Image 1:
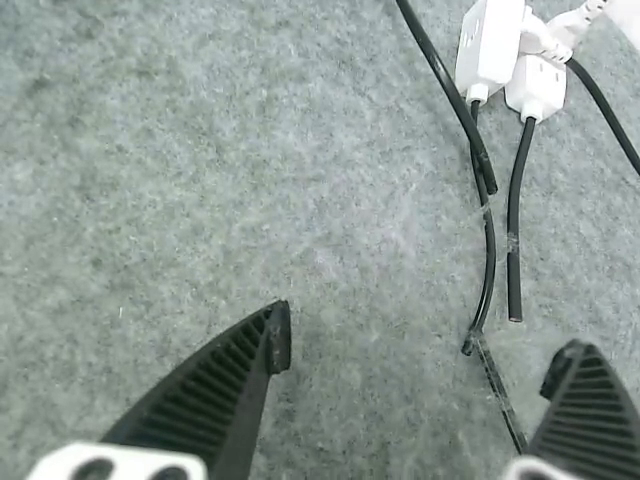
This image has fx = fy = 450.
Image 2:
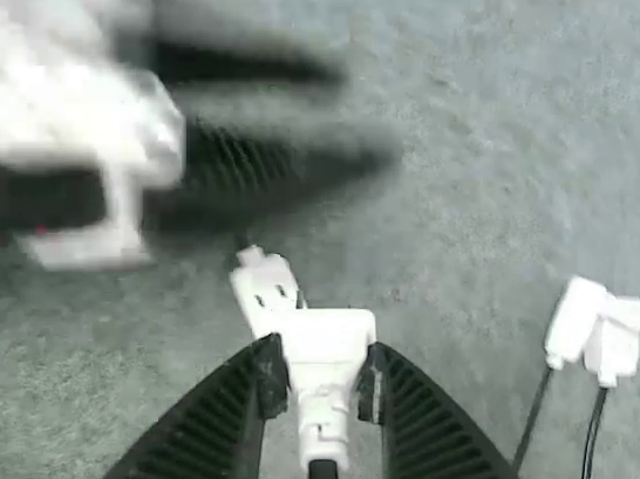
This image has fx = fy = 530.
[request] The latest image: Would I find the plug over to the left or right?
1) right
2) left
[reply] 1
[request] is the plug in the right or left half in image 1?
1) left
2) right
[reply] 2
